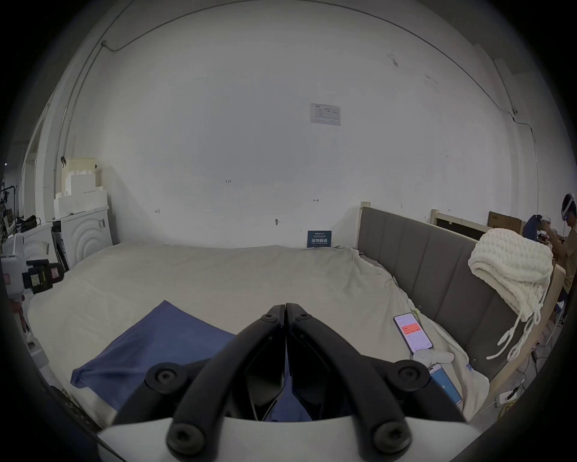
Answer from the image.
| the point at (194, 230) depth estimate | 45.8in. |
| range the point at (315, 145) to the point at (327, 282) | 35.1in. |
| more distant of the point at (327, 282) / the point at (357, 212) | The point at (357, 212). |
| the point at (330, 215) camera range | 47.1in. |
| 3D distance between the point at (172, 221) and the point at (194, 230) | 8.5in. |
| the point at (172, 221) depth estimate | 44.7in. |
